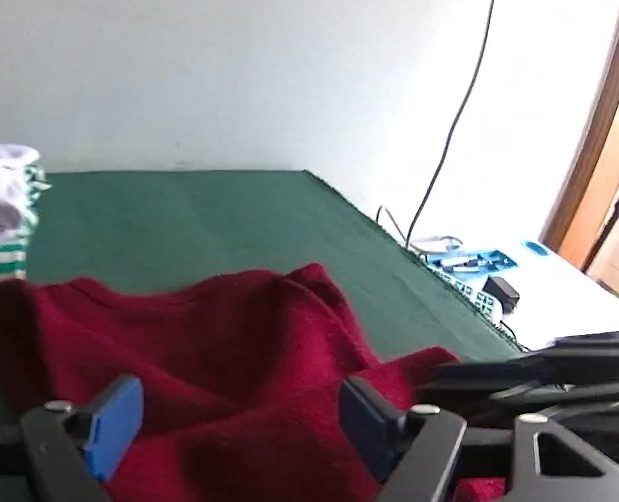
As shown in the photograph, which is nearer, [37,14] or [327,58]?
[37,14]

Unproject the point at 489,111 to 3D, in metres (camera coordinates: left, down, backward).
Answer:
(-0.373, -0.283, -0.947)

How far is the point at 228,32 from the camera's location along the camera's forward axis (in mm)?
597

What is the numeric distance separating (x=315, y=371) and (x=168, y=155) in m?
0.42

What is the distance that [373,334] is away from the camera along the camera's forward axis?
43.4 cm

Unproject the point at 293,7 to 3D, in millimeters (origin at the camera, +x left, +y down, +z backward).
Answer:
(12, -331, -623)

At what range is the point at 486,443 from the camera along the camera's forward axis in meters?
0.09

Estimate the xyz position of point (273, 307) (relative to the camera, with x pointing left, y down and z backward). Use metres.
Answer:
(0.028, 0.045, -0.394)

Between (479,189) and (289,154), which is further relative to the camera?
(479,189)

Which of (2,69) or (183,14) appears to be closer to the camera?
(2,69)

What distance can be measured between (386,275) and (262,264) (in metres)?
0.14

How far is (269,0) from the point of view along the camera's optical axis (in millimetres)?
600

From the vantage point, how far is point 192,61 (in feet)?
1.94

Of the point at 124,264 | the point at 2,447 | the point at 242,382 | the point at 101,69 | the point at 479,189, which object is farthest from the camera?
the point at 479,189

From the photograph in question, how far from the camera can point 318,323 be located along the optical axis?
1.229ft

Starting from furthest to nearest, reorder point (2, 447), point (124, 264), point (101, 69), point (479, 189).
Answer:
point (479, 189), point (101, 69), point (124, 264), point (2, 447)

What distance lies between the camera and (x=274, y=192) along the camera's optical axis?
66.0 centimetres

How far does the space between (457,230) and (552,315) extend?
29.7cm

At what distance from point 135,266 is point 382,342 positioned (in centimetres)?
23.1

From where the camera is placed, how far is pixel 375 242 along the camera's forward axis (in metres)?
0.60

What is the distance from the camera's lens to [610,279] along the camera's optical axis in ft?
6.90

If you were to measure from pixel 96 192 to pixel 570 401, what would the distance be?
1.679ft

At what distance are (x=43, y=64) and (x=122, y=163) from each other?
0.560ft
